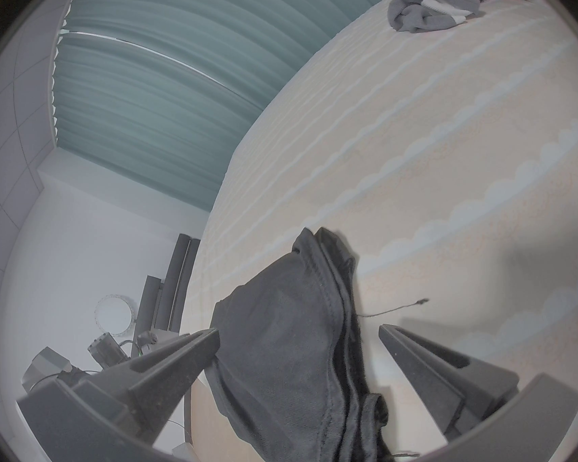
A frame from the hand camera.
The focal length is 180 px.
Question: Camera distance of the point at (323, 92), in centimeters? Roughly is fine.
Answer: Approximately 35 cm.

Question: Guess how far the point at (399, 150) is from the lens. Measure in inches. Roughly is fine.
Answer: Approximately 6 in.

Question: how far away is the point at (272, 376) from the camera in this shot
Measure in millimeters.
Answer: Approximately 140 mm.

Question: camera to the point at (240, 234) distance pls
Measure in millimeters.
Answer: Approximately 392 mm.

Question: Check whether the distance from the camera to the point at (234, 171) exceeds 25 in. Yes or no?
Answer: Yes.

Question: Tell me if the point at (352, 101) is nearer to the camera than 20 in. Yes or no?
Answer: Yes.

